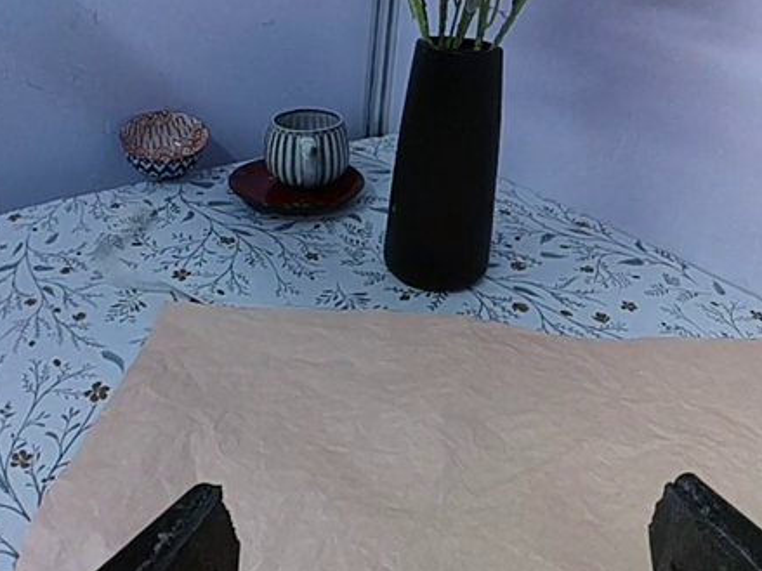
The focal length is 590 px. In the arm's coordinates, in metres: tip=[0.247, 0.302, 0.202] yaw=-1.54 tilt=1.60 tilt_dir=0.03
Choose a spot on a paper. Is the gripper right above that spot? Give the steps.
Paper: at (440, 476)
Where the gripper would land: below the picture
Gap right in the picture ≈ 0.018 m
Gap up in the picture ≈ 0.175 m
Picture right, in the arm's axes = (cos(yaw), sin(yaw)) = (cos(-1.54), sin(-1.54)) = (0.031, -1.000)
Picture up, in the arm's axes = (-sin(yaw), cos(yaw)) = (1.000, 0.031)
Move = gap right × picture right + gap up × picture up = 0.018 × (0.031, -1.000) + 0.175 × (1.000, 0.031) = (0.176, -0.013) m
New position = tip + move = (0.247, 0.302) + (0.176, -0.013) = (0.423, 0.289) m
Distance to move = √(0.176² + (-0.013)²) = 0.176 m
Lined up (within 0.02 m)? 0.176 ≥ 0.02, so no
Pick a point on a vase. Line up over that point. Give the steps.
Vase: at (446, 155)
Where the gripper would land: below the picture
Gap right in the picture ≈ 0.015 m
Gap up in the picture ≈ 0.389 m
Picture right, in the arm's axes = (cos(yaw), sin(yaw)) = (cos(-1.54), sin(-1.54)) = (0.031, -1.000)
Picture up, in the arm's axes = (-sin(yaw), cos(yaw)) = (1.000, 0.031)
Move = gap right × picture right + gap up × picture up = 0.015 × (0.031, -1.000) + 0.389 × (1.000, 0.031) = (0.389, -0.003) m
New position = tip + move = (0.247, 0.302) + (0.389, -0.003) = (0.636, 0.299) m
Distance to move = √(0.389² + (-0.003)²) = 0.389 m
Lined up already (within 0.02 m)? 0.389 ≥ 0.02, so no
